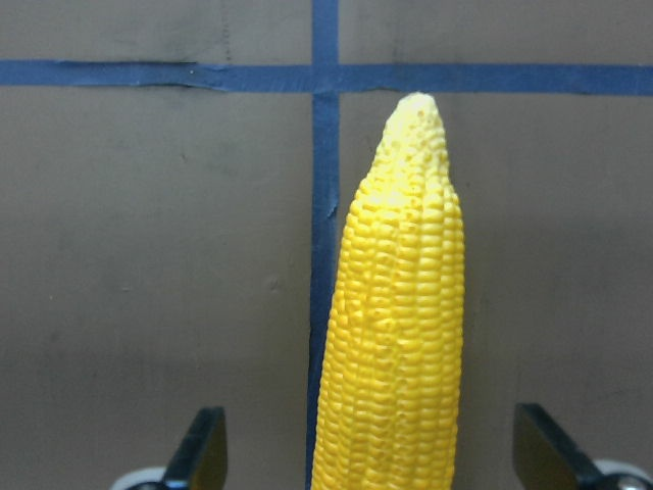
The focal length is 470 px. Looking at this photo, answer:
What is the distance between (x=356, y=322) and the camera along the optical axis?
6.11 inches

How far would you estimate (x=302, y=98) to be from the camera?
7.21 inches

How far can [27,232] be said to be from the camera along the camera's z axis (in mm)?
208

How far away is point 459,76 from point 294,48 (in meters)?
0.063

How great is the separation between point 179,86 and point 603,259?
0.178m

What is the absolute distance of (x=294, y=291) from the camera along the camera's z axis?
197mm

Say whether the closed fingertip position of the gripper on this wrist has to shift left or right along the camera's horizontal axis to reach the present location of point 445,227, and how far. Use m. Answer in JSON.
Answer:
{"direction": "right", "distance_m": 0.025}

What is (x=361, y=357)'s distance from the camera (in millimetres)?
154

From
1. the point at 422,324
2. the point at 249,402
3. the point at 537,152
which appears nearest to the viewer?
the point at 422,324

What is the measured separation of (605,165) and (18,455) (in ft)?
0.957

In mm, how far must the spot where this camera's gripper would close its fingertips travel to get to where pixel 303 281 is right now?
60

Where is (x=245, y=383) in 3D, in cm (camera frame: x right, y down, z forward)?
(-3.8, 6.1, 20.7)

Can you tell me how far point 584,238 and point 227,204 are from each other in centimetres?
14.0

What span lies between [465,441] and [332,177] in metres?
0.124

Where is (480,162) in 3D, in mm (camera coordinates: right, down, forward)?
(57, -31, 179)

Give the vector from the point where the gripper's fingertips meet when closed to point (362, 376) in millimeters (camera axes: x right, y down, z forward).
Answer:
(-1, -15, -6)

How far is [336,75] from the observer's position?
180mm

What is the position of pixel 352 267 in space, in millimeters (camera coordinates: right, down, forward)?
(7, 8, 157)

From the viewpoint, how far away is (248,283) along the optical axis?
0.199m

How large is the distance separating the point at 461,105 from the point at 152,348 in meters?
0.165

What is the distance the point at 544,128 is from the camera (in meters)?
0.174

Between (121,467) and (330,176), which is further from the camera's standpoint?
(121,467)

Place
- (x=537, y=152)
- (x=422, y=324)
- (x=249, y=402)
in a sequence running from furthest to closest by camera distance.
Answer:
(x=249, y=402), (x=537, y=152), (x=422, y=324)

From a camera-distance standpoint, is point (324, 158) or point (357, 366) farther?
point (324, 158)

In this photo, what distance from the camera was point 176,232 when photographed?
0.653 feet

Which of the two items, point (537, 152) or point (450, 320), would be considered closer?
point (450, 320)

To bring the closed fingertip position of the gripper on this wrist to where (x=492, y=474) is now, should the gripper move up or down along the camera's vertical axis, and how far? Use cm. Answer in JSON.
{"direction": "down", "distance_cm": 3.9}
